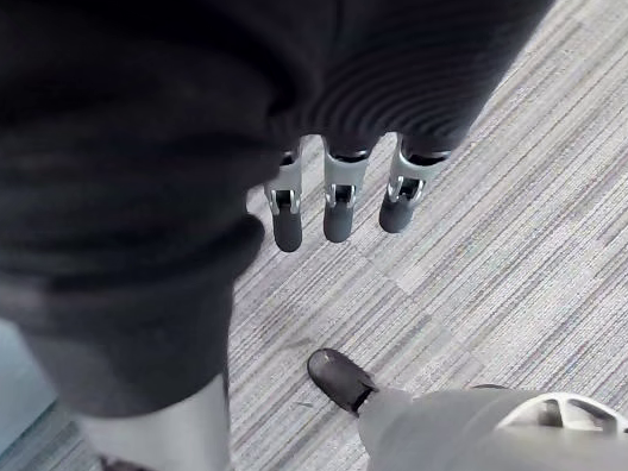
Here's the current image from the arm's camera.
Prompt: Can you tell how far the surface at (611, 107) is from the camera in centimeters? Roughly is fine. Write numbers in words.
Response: Sixty-four centimetres

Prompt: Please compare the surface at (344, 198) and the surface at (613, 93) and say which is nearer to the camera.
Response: The surface at (344, 198)

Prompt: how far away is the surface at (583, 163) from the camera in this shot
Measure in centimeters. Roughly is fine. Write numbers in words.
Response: Sixty-two centimetres

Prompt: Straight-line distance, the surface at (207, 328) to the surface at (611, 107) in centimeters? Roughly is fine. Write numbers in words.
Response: Eighty-four centimetres

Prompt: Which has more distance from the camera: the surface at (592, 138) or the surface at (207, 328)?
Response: The surface at (592, 138)

